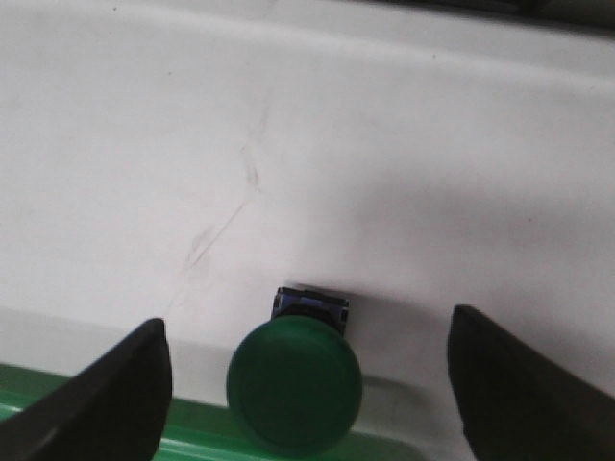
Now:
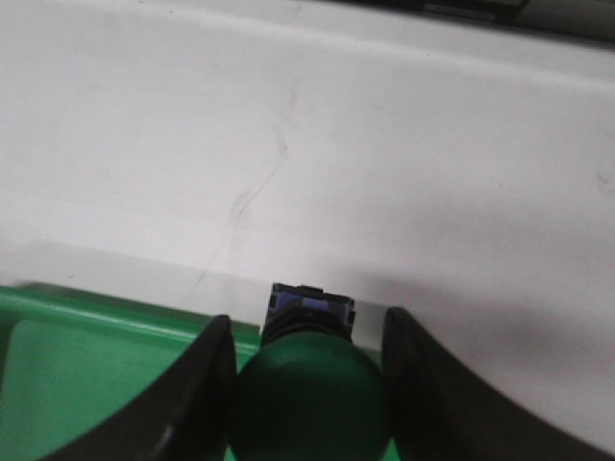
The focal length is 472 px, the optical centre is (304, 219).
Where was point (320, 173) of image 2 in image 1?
[300, 207]
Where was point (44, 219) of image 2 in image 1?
out of view
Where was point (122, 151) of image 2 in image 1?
[51, 182]
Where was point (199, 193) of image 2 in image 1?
[147, 234]
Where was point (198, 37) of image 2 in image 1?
[146, 40]
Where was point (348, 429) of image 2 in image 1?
moved
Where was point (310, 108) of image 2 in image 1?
[287, 125]
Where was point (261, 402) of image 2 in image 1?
moved
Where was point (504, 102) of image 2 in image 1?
[533, 115]
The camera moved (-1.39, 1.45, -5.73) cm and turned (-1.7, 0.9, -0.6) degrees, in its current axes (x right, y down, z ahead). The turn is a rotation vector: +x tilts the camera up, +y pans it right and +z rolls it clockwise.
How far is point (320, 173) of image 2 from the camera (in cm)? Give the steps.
Same point in image 1: (300, 207)
Lens distortion: small
With the camera's turn undone = (300, 207) rotated by (1.7, -0.9, 0.6) degrees = (293, 193)
Disparity in x = 293 - 320 = -27 px
Pixels from centre = 293 - 304 = -11 px
Depth = (focal length · move right - pixels from centre · move ahead) / disparity = (472 · (-1.39) - (-11) · (-5.73)) / (-27) = (-656.08 - 63.03) / (-27) = -719.11 / (-27) = 26.6 cm
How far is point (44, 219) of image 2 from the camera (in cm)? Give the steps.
Same point in image 1: out of view, so can't triangulate
Estimated depth ≈ 27.1 cm
